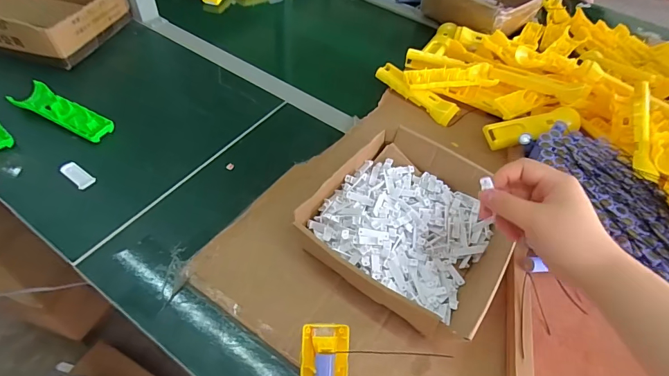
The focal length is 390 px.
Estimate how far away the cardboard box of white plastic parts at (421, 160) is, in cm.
50.0
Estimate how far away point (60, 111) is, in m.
0.588
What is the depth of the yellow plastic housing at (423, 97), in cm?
69.6
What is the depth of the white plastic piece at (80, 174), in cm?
54.0
